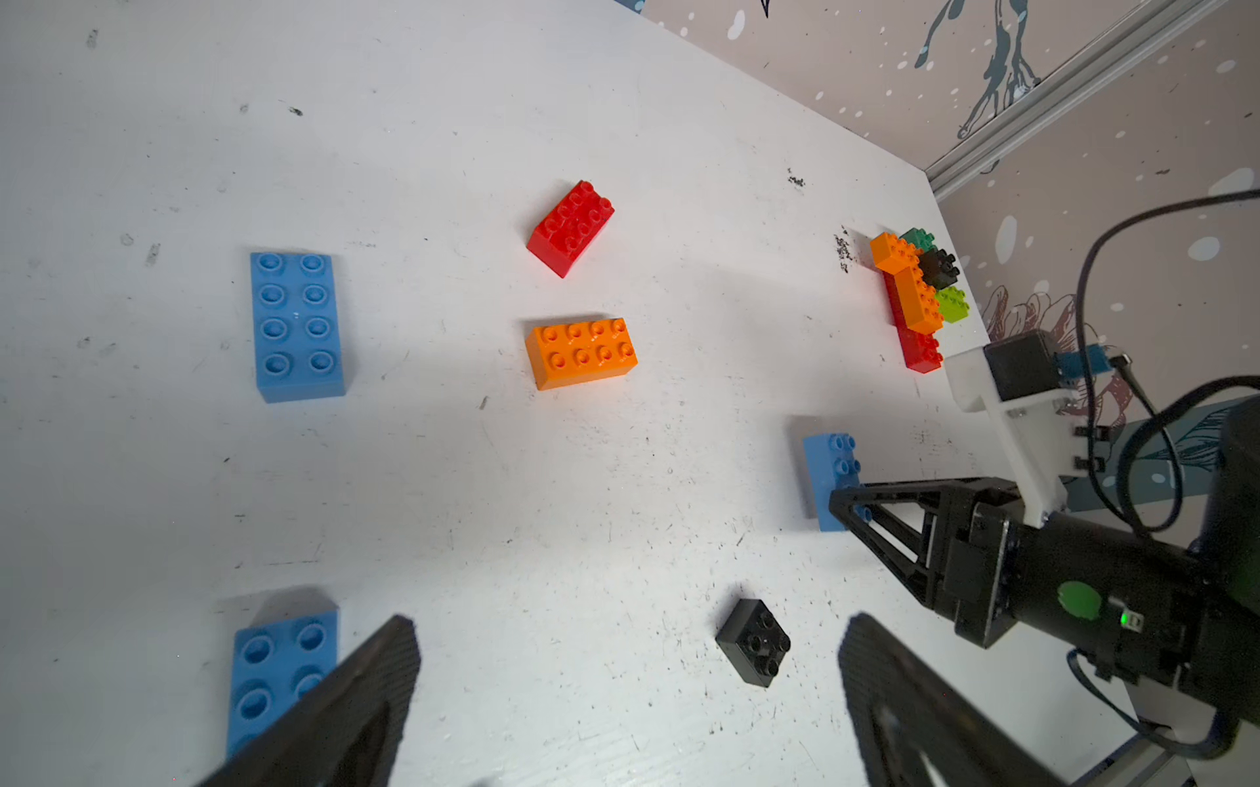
Query: If I'm facing the camera, should I look to my left or right of the light blue brick near column 833, row 463 to find the orange brick near column 584, row 351?
Result: right
Query: If the orange brick near column 584, row 351 is nudged a bit to the right in the camera view, does the horizontal gap between it and the light blue brick near column 833, row 463 shrink?
Result: yes
